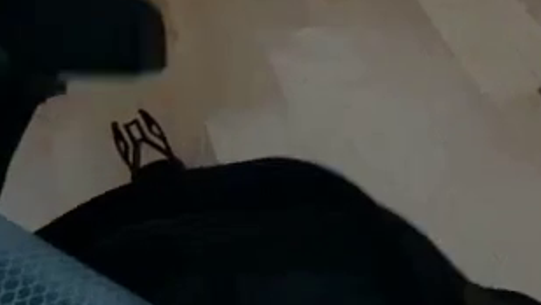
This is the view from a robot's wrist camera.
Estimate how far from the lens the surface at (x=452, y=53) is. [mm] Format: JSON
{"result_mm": 281}
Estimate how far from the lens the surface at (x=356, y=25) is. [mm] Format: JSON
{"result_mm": 317}
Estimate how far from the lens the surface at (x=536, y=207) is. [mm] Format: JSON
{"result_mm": 219}
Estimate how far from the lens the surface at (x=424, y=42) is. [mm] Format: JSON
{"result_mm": 291}
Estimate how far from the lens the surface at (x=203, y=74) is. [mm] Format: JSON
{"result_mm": 338}
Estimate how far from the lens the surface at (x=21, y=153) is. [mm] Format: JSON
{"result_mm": 355}
